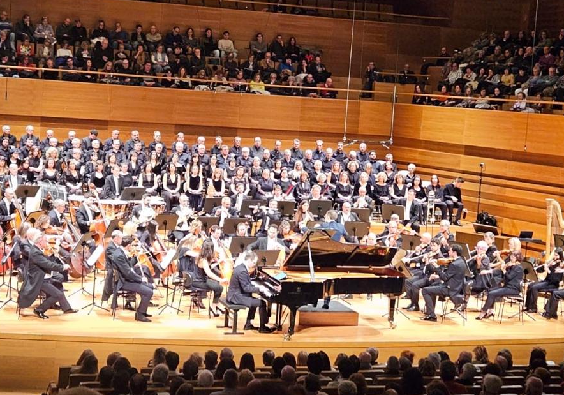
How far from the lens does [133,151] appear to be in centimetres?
1705

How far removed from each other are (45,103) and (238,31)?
5.54 meters

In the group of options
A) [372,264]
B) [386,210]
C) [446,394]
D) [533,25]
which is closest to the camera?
[446,394]

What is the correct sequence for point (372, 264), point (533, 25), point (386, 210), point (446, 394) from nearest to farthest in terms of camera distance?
point (446, 394), point (372, 264), point (386, 210), point (533, 25)

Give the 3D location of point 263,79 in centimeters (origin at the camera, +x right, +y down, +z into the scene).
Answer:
(-44, -285, 2141)

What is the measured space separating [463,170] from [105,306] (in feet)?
35.3

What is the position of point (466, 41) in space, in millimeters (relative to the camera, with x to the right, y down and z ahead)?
(5013, -4225, 23976)

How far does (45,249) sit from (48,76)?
9970mm

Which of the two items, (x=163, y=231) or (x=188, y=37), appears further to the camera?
(x=188, y=37)

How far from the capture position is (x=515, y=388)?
294 inches

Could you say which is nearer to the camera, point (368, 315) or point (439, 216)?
point (368, 315)

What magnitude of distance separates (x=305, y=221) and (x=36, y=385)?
5584 mm

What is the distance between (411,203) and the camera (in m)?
17.0

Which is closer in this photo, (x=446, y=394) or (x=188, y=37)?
(x=446, y=394)

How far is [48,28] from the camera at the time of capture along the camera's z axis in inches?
813

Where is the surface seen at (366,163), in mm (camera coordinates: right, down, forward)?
(1745, -698, 18250)

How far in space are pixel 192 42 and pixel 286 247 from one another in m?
10.0

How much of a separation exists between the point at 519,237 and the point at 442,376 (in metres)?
9.50

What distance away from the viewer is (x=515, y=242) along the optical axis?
41.5ft

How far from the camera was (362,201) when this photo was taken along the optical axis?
53.2 ft

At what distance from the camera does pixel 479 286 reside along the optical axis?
12.7m

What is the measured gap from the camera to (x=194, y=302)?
1198cm

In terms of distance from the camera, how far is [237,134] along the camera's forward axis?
2107 centimetres
